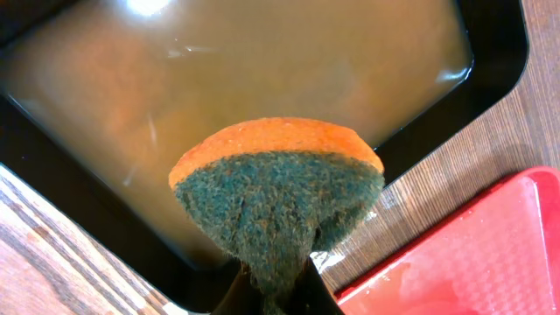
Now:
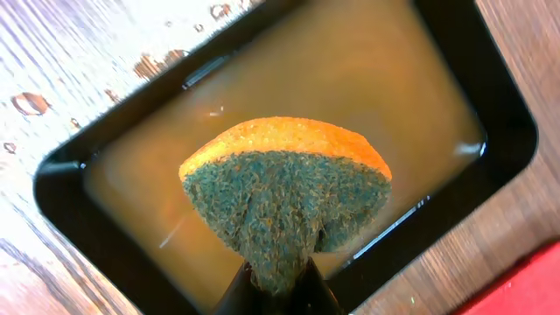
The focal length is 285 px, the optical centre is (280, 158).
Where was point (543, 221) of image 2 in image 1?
[507, 154]
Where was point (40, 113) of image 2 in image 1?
out of view
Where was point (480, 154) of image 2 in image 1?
[463, 79]
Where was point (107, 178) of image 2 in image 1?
[33, 82]
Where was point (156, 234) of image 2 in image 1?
[104, 152]
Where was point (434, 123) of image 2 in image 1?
[421, 42]
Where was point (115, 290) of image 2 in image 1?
[61, 217]
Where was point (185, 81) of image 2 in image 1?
out of view
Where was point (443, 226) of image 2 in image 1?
[420, 150]
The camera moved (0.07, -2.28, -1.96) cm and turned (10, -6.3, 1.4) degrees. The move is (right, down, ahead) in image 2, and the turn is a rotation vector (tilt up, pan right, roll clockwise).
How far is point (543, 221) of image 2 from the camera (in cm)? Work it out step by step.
In image 1: (507, 154)
Lens distortion: small
Corrected for the turn = (507, 154) rotated by (-10, 6.3, -1.4) degrees = (567, 200)
Parallax in x = 567 − 543 = 24 px
Pixels from centre = 567 − 280 = 287 px
Depth = (focal length × move right − pixels from centre × move ahead) / parallax = (285 × 0.07 − 287 × (-1.96)) / 24 = (19.95 − (-562.52)) / 24 = 582.47 / 24 = 24.3 cm
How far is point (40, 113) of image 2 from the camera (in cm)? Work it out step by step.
In image 1: out of view, so can't triangulate
Depth by eye ≈ 17.6 cm
